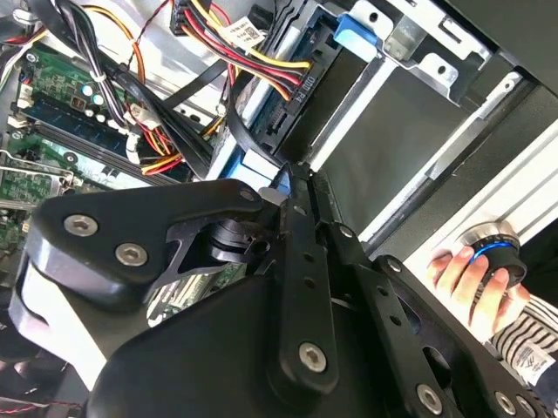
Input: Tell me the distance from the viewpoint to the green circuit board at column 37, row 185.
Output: 32.1 cm.
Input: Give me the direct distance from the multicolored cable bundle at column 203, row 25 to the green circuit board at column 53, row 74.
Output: 19.1 cm.
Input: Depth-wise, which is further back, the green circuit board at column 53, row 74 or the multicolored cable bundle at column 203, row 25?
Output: The green circuit board.
